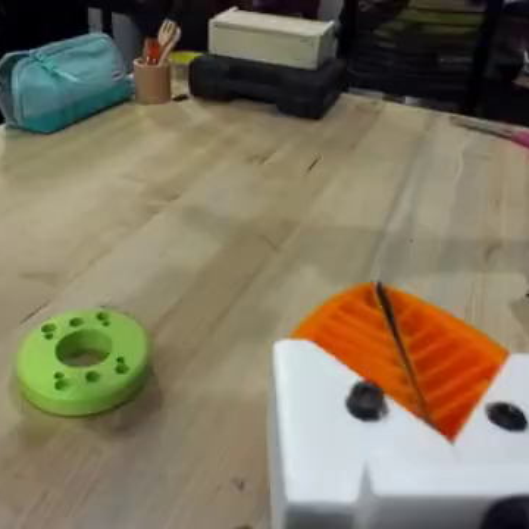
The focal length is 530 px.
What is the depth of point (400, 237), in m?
0.56
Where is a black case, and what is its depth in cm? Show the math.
Position in the image: (303, 90)
Edges: (191, 83), (342, 90)
Apparent size = √((342 − 191)² + (90 − 83)²) = 151 px
True size ≈ 25.3 cm
Depth = focal length × true size ÷ apparent size = 530 × 25.3 ÷ 151 = 88.8 cm
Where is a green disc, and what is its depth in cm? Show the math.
Position in the image: (81, 369)
Edges: (16, 362), (147, 362)
Apparent size = 147 − 16 = 131 px
True size ≈ 8.4 cm
Depth = focal length × true size ÷ apparent size = 530 × 8.4 ÷ 131 = 34.0 cm
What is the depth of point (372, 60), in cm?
168.0
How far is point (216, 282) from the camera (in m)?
0.47
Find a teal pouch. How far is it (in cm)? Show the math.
Position in the image: (62, 81)
Edges: (51, 43), (71, 122)
Apparent size = √((71 − 51)² + (122 − 43)²) = 81 px
True size ≈ 10.9 cm
Depth = focal length × true size ÷ apparent size = 530 × 10.9 ÷ 81 = 71.3 cm
